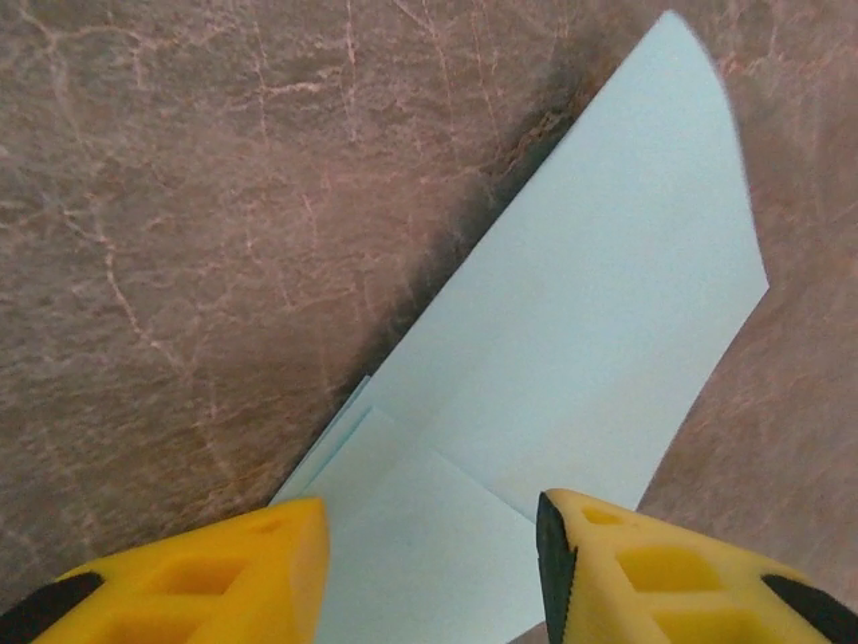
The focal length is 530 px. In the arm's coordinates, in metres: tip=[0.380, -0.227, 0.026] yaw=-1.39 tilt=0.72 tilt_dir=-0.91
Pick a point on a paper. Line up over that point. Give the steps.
Paper: pixel (555, 368)
Where the gripper would land: (397, 498)
Error right in the image: about 0.043 m
Error up in the image: about 0.020 m
Image right, in the arm's axes = (cos(yaw), sin(yaw)) = (cos(-1.39), sin(-1.39)) = (0.180, -0.984)
Image up, in the arm's axes = (-sin(yaw), cos(yaw)) = (0.984, 0.180)
Move = error right * image right + error up * image up = 0.043 * (0.180, -0.984) + 0.020 * (0.984, 0.180) = (0.027, -0.039) m
Goal = tip + move = (0.380, -0.227) + (0.027, -0.039) = (0.407, -0.266) m
Length of the move = sqrt(0.027^2 + (-0.039)^2) = 0.047 m
Already lined up (within 0.02 m)? 0.047 >= 0.02, so no
